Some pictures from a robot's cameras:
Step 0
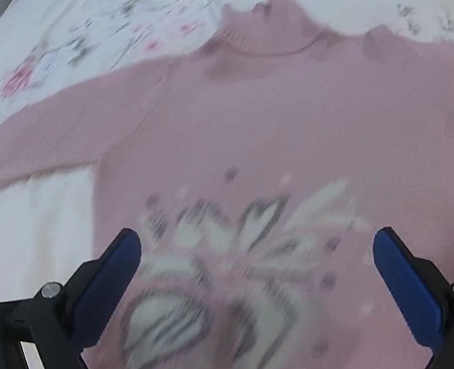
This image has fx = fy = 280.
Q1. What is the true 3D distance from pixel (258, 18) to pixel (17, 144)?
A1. 43.9 cm

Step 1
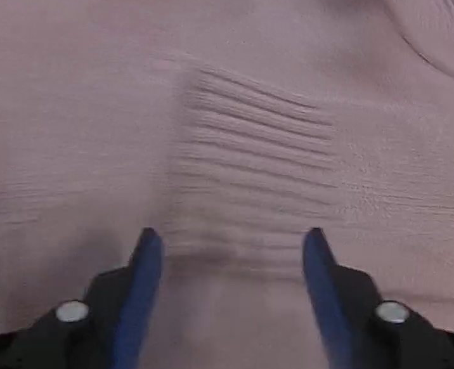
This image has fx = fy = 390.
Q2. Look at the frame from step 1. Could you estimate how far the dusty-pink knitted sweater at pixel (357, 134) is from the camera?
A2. 18.4 cm

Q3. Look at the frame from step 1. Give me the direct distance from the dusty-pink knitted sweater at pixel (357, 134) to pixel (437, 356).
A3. 13.5 cm

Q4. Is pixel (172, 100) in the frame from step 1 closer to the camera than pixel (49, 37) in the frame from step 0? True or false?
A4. true

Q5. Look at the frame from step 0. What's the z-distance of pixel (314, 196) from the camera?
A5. 26.1 cm

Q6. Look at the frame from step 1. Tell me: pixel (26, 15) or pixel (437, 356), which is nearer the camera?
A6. pixel (437, 356)

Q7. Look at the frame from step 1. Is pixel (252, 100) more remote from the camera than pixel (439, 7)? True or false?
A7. false

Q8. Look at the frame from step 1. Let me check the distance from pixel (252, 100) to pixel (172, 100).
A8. 3.7 cm

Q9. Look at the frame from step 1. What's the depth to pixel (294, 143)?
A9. 17.5 cm

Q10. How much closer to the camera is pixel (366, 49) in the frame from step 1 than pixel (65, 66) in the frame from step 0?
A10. 22.5 cm

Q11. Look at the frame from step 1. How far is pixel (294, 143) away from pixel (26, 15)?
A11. 14.3 cm

